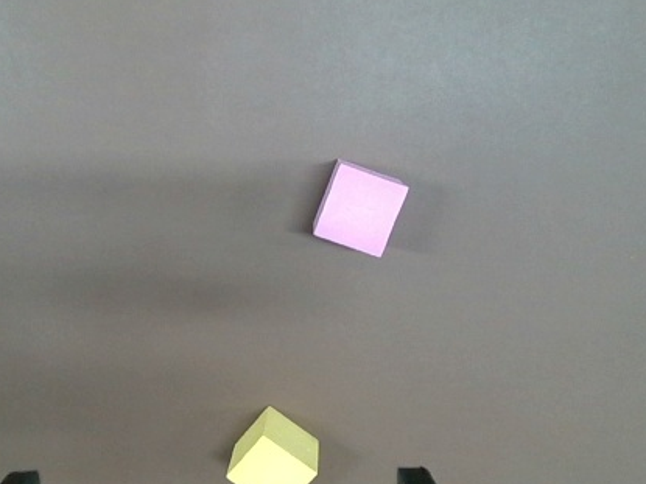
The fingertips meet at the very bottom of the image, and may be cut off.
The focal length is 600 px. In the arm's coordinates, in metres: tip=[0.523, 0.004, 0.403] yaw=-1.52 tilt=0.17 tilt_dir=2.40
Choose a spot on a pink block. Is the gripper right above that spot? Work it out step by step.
Pink block: at (361, 203)
Going straight down, the gripper lands at: (297, 221)
Gap right in the image ≈ 0.054 m
Gap up in the image ≈ 0.026 m
Image right, in the arm's axes = (cos(yaw), sin(yaw)) = (cos(-1.52), sin(-1.52)) = (0.051, -0.999)
Image up, in the arm's axes = (-sin(yaw), cos(yaw)) = (0.999, 0.051)
Move = gap right × image right + gap up × image up = 0.054 × (0.051, -0.999) + 0.026 × (0.999, 0.051) = (0.029, -0.053) m
New position = tip + move = (0.523, 0.004) + (0.029, -0.053) = (0.552, -0.049) m
Length of the move = √(0.029² + (-0.053)²) = 0.060 m
Lined up (within 0.02 m)? 0.060 ≥ 0.02, so no
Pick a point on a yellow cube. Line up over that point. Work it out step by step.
Yellow cube: at (276, 458)
Going straight down, the gripper lands at: (297, 221)
Gap right in the image ≈ -0.016 m
Gap up in the image ≈ -0.210 m
Image right, in the arm's axes = (cos(yaw), sin(yaw)) = (cos(-1.52), sin(-1.52)) = (0.051, -0.999)
Image up, in the arm's axes = (-sin(yaw), cos(yaw)) = (0.999, 0.051)
Move = gap right × image right + gap up × image up = -0.016 × (0.051, -0.999) + (-0.210) × (0.999, 0.051) = (-0.211, 0.005) m
New position = tip + move = (0.523, 0.004) + (-0.211, 0.005) = (0.312, 0.009) m
Length of the move = √((-0.211)² + 0.005²) = 0.211 m
Lined up before the move (within 0.02 m)? 0.211 ≥ 0.02, so no
